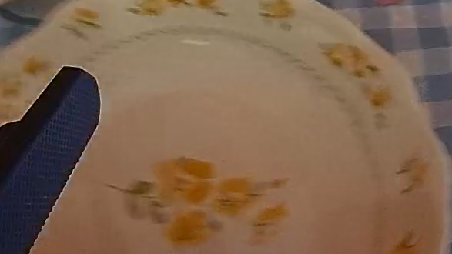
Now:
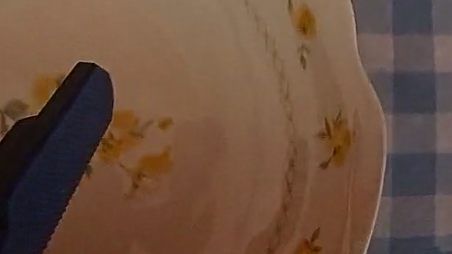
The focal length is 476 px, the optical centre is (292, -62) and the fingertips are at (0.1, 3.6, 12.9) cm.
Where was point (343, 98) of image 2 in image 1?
[415, 146]
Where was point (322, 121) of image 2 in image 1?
[400, 163]
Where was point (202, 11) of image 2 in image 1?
[295, 99]
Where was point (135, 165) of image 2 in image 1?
[256, 217]
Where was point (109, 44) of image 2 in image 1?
[220, 130]
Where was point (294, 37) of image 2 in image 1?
[371, 110]
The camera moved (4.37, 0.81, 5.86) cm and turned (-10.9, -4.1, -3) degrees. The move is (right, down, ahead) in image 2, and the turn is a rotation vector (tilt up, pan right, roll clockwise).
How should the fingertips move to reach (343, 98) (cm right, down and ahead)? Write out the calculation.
Match in image 1: (415, 146)
Lens distortion: too large to triangulate
Estimated depth: about 12.0 cm
Right of the camera: about 1.4 cm
Down from the camera: about 4.2 cm
From the fingertips = (right, down, depth) - fingertips = (1.4, 4.2, 12.0) - (0.1, 3.6, 12.9) = (1.3, 0.6, -0.9) cm
Between the fingers? yes
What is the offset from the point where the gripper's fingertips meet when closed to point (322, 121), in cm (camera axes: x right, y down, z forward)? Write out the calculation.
Match in image 1: (400, 163)
Lens distortion: too large to triangulate
Estimated depth: about 12.3 cm
Right of the camera: about 0.8 cm
Down from the camera: about 5.0 cm
From the fingertips = (right, down, depth) - fingertips = (0.8, 5.0, 12.3) - (0.1, 3.6, 12.9) = (0.7, 1.4, -0.6) cm
Between the fingers? maybe
